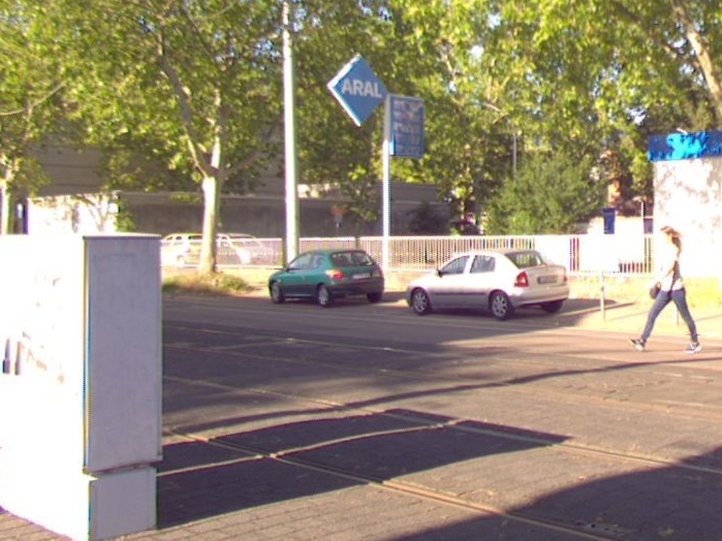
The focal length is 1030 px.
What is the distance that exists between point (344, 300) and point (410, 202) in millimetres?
32558

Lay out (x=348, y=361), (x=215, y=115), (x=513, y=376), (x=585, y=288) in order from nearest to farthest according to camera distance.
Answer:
(x=513, y=376)
(x=348, y=361)
(x=585, y=288)
(x=215, y=115)

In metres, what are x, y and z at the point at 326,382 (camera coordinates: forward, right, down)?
(10.48, -0.29, 1.07)

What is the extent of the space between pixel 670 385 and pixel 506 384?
1.60 metres

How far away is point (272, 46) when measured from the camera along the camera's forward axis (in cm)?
3831

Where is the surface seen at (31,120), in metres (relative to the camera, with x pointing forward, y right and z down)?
(46.32, -13.10, -6.10)

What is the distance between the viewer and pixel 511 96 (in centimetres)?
5839

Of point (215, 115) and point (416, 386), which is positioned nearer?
point (416, 386)

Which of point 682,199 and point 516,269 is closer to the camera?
point 516,269

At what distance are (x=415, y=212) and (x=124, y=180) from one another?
25.5 meters

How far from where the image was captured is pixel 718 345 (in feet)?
48.8

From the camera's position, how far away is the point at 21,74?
38.2m

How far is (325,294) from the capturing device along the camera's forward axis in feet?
86.9

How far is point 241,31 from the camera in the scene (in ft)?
108

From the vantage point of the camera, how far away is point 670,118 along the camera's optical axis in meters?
57.9

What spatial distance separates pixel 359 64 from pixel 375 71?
2.05 metres

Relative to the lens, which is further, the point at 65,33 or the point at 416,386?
the point at 65,33

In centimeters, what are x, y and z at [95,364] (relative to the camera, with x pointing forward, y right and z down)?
(509, -116, 41)

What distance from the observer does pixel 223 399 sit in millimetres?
9683

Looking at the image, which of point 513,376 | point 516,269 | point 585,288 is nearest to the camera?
point 513,376

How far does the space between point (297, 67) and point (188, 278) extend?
895cm

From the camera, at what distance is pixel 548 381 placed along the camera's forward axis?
9857mm

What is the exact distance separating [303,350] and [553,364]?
3754 mm
